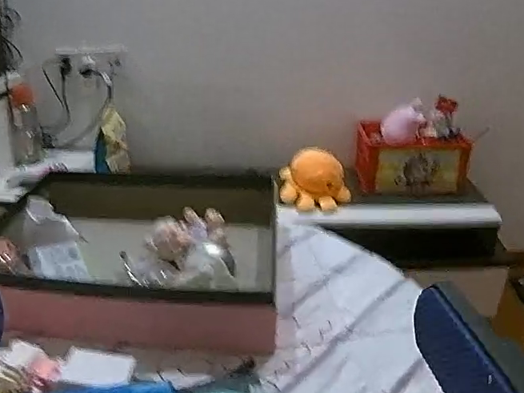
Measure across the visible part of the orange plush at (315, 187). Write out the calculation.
True span ~ 17.0 cm
Edges: (315, 147), (315, 211)
Span in the image = 211 - 147 = 64 px
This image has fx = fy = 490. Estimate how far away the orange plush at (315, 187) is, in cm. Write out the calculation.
Depth = focal length * true span / span in the image = 490 * 17.0 / 64 = 130.2 cm
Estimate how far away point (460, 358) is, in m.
0.081
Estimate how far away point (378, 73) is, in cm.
144.3
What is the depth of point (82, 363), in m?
0.321
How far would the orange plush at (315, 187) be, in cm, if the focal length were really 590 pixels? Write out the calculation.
Depth = focal length * true span / span in the image = 590 * 17.0 / 64 = 156.7 cm
